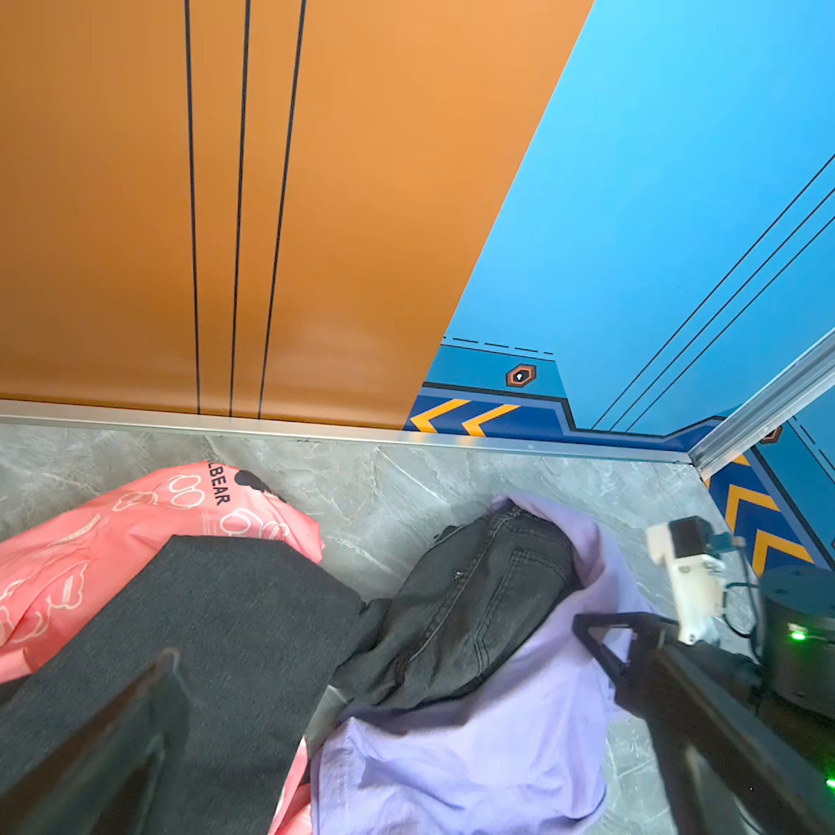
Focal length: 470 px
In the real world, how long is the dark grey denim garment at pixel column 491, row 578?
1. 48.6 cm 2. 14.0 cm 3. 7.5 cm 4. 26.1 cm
4
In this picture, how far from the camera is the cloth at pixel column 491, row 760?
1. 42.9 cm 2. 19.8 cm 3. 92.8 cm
1
